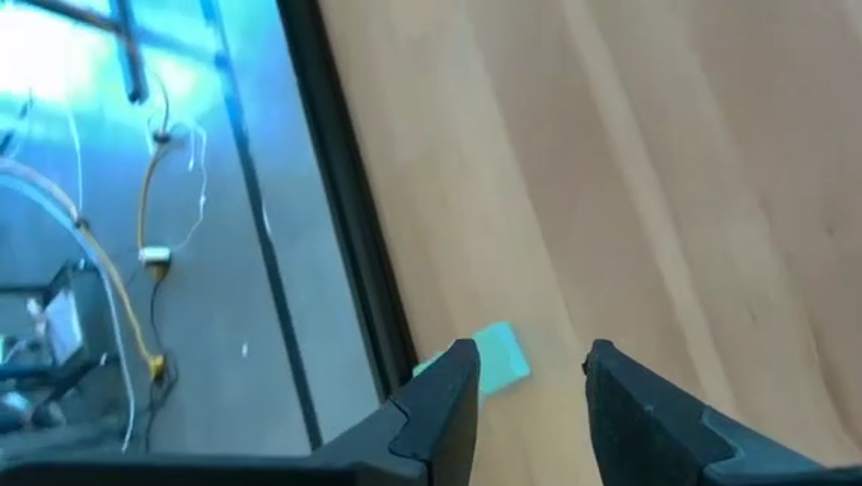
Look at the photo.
> The teal block seen at <492, 361>: how far in front of the fingers, along the direction the hand points?
1: 10 inches 2: 2 inches 3: 5 inches 4: 22 inches
3
